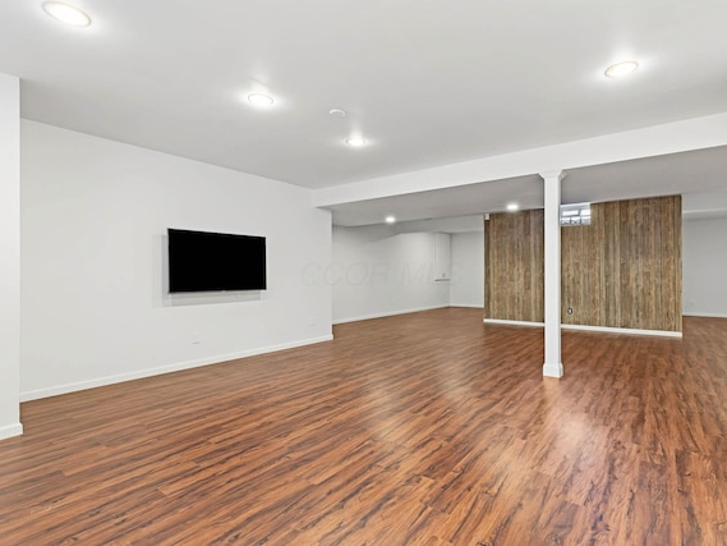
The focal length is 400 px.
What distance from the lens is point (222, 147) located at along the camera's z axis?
15.6 ft

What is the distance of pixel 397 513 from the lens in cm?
201

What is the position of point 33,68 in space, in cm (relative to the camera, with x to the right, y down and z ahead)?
(-239, -149, 300)

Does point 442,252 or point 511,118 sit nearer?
point 511,118

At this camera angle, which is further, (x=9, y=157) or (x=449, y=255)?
(x=449, y=255)

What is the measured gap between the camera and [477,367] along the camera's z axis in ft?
16.4

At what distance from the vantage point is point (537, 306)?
8777mm

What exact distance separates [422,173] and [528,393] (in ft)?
10.5

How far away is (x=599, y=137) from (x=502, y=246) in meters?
5.28

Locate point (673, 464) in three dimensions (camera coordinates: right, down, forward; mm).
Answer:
(1945, 1199, 2399)

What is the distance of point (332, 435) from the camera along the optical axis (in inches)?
118

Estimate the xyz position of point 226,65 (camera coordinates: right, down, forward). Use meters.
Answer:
(-0.97, -1.48, 2.88)

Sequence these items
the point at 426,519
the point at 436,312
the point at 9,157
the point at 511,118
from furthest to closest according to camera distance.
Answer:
1. the point at 436,312
2. the point at 511,118
3. the point at 9,157
4. the point at 426,519

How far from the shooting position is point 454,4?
2.17 metres

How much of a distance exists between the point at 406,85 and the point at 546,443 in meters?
2.86

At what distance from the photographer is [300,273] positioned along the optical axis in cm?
678

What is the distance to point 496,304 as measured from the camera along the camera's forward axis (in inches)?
369

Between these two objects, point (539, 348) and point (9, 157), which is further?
point (539, 348)

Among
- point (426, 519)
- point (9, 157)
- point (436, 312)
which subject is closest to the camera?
point (426, 519)

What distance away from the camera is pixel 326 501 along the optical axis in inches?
83.9

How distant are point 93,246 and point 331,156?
2832 mm

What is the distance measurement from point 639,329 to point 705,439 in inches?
217

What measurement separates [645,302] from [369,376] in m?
6.02
